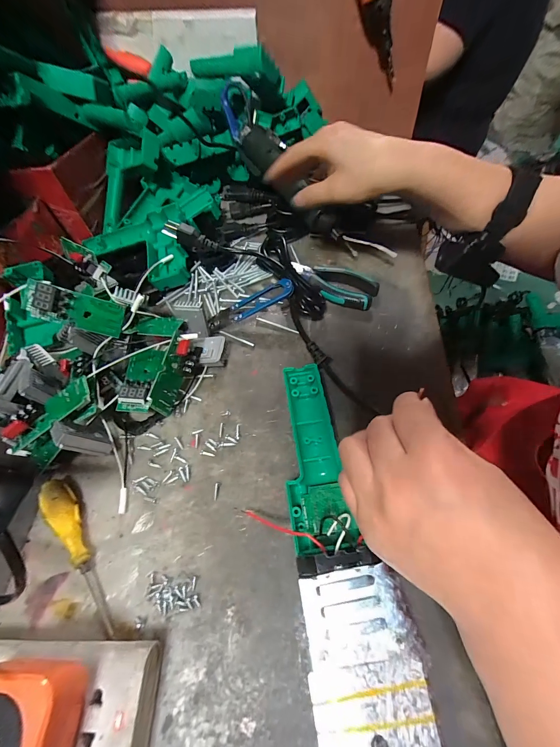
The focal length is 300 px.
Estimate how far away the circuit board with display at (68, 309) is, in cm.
28.4
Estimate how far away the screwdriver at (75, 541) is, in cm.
23.8
